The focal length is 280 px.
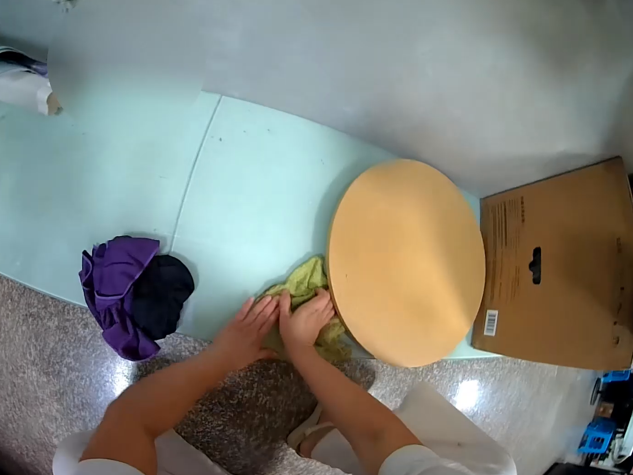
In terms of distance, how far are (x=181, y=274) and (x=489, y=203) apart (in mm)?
823

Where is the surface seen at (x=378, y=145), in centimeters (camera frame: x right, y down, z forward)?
(15.0, -22.6, 65.0)

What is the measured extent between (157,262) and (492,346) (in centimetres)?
81.2

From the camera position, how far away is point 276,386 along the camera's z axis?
1.865 feet

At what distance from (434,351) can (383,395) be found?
0.192 m

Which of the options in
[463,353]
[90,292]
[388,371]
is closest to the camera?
[90,292]

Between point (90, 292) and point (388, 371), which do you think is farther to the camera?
point (388, 371)

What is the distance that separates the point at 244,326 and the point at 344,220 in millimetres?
272

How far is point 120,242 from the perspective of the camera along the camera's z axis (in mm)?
407

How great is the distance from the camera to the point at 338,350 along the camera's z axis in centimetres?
52.2

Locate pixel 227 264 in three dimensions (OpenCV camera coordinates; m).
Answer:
(-0.162, 0.048, 0.494)

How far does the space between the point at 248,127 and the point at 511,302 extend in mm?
767

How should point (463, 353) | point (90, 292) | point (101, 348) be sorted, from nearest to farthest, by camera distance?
1. point (90, 292)
2. point (101, 348)
3. point (463, 353)

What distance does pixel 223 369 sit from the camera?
0.378 metres

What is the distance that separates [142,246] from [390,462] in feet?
1.623

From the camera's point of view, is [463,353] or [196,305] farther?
[463,353]

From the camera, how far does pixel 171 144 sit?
48.2 cm

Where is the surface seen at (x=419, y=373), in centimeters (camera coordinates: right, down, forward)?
(29.9, 38.8, 70.0)

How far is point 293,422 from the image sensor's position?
1.854 feet

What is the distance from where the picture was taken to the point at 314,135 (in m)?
0.598

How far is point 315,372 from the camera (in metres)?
0.403

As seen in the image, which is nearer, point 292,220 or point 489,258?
point 292,220

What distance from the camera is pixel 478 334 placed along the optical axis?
655mm
